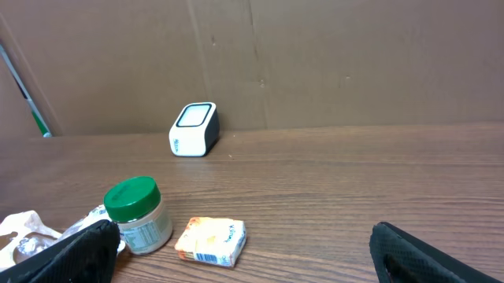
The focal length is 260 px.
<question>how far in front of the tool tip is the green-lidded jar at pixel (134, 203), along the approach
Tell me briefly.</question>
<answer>The axial distance from the jaws to the green-lidded jar at pixel (134, 203) is 17cm.</answer>
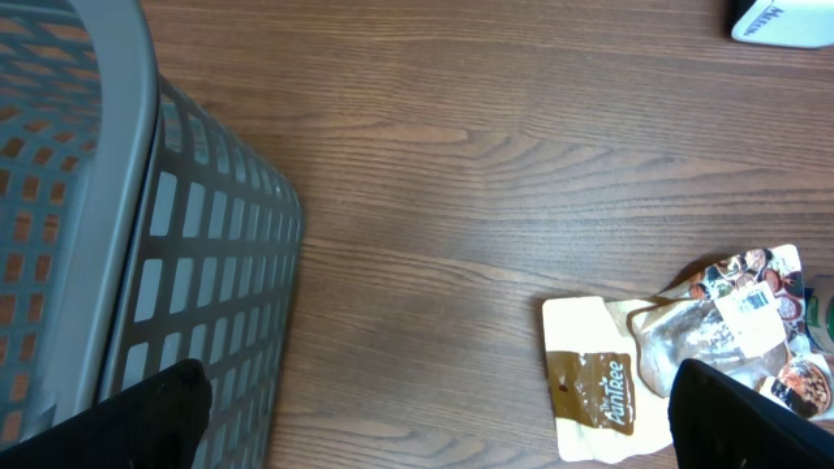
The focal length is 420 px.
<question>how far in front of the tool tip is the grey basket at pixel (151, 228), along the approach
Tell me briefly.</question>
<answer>The axial distance from the jaws to the grey basket at pixel (151, 228) is 8cm.</answer>
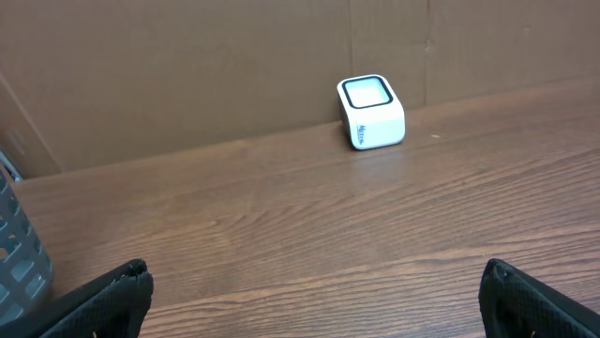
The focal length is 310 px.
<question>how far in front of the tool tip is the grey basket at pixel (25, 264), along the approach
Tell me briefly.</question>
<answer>The axial distance from the jaws to the grey basket at pixel (25, 264) is 13cm.</answer>
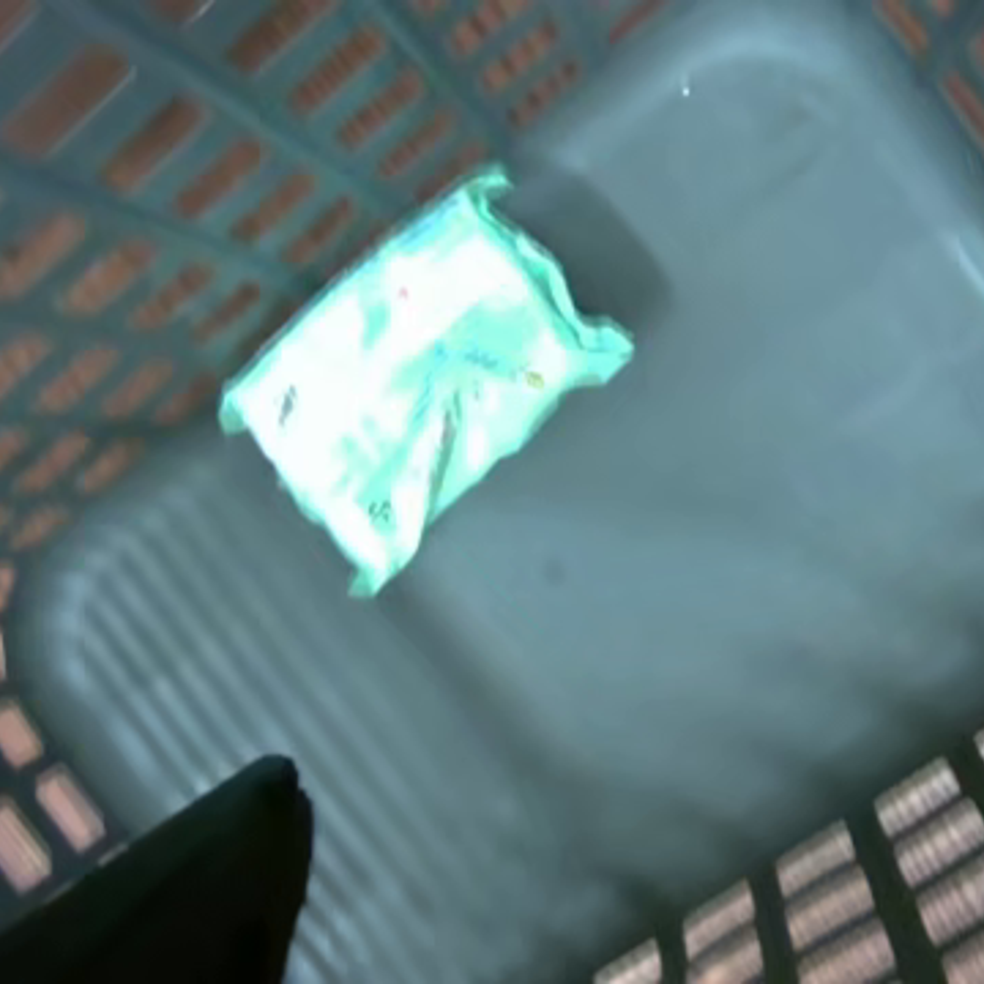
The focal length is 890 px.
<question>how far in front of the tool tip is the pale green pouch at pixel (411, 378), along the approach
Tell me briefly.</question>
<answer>The axial distance from the jaws to the pale green pouch at pixel (411, 378) is 18cm.</answer>
